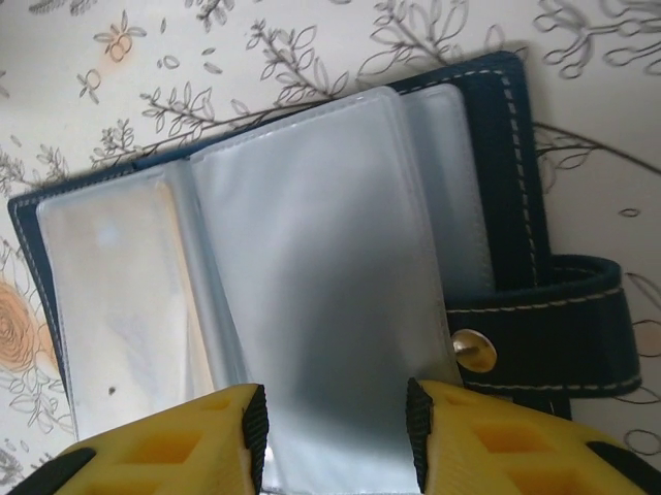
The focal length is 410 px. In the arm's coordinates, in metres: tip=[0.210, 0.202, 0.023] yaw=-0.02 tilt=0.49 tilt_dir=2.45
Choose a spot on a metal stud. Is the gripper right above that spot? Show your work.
Metal stud: at (473, 351)
Going straight down, the gripper lands at: (346, 390)
Offset right in the image ≈ 0.029 m
Offset up in the image ≈ 0.017 m
Image right, in the arm's axes = (cos(yaw), sin(yaw)) = (cos(-0.02), sin(-0.02)) = (1.000, -0.020)
Image up, in the arm's axes = (-sin(yaw), cos(yaw)) = (0.020, 1.000)
Move = offset right · image right + offset up · image up = 0.029 · (1.000, -0.020) + 0.017 · (0.020, 1.000) = (0.029, 0.016) m
Goal = tip + move = (0.210, 0.202) + (0.029, 0.016) = (0.239, 0.218) m
Length of the move = √(0.029² + 0.016²) = 0.033 m
Lined up (within 0.02 m)? 0.033 ≥ 0.02, so no
